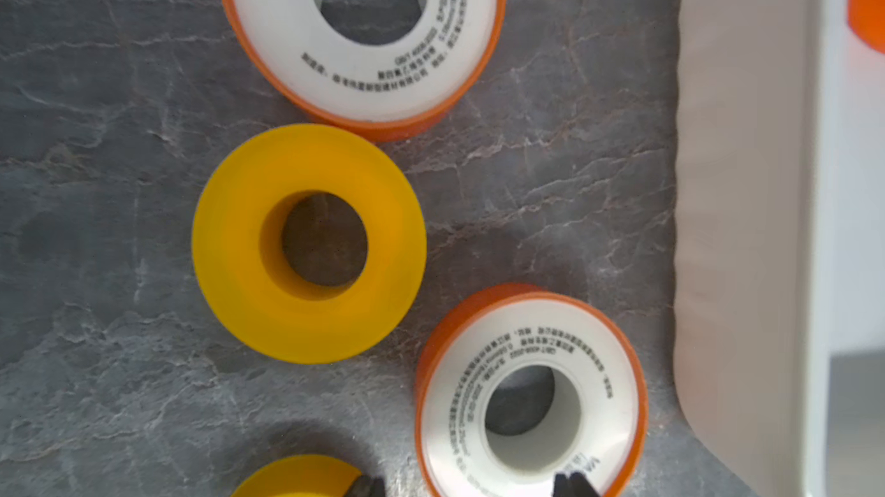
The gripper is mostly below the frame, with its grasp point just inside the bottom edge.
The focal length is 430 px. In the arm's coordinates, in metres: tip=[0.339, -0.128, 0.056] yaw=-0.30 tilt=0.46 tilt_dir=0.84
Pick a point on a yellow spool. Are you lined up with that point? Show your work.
Yellow spool: pixel (299, 320)
Going straight down, the gripper lands at: (448, 432)
Error right in the image ≈ -0.039 m
Error up in the image ≈ 0.032 m
Image right, in the arm's axes = (cos(yaw), sin(yaw)) = (cos(-0.30), sin(-0.30)) = (0.955, -0.296)
Image up, in the arm's axes = (-sin(yaw), cos(yaw)) = (0.296, 0.955)
Move = error right · image right + error up · image up = -0.039 · (0.955, -0.296) + 0.032 · (0.296, 0.955) = (-0.028, 0.042) m
Target = tip + move = (0.339, -0.128) + (-0.028, 0.042) = (0.311, -0.086) m
Length of the move = √((-0.028)² + 0.042²) = 0.050 m
Lined up (within 0.02 m)? 0.050 ≥ 0.02, so no
